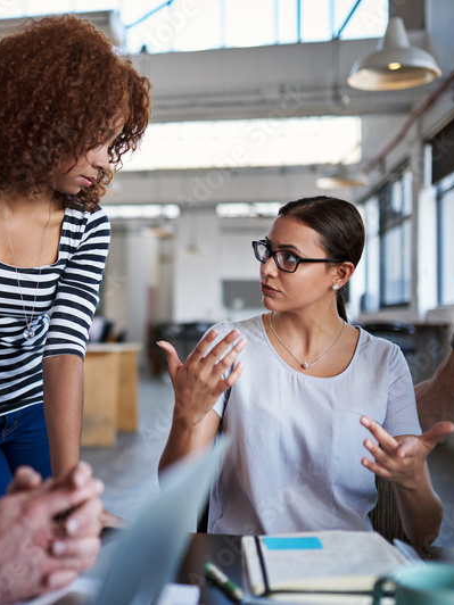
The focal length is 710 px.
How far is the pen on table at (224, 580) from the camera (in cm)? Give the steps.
Opposite edges: (204, 565), (244, 599)
Actual size ≈ 7.0 cm
Size in pixels = √((244 - 204)² + (599 - 565)²) = 52 px
Distance from the camera = focal length × actual size / size in pixels = 710 × 7.0 / 52 = 95.6 cm
